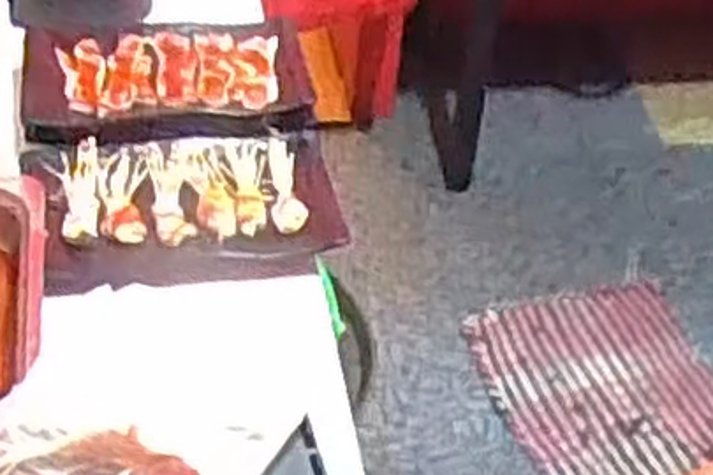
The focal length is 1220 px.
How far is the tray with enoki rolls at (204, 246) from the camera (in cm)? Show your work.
Edges: (45, 223), (337, 195)
Actual size ~ 23.2 cm
Size in the image = sqrt((337 - 45)**2 + (223 - 195)**2) = 293 px
Distance from the camera = focal length * actual size / size in the image = 1220 * 23.2 / 293 = 96.6 cm
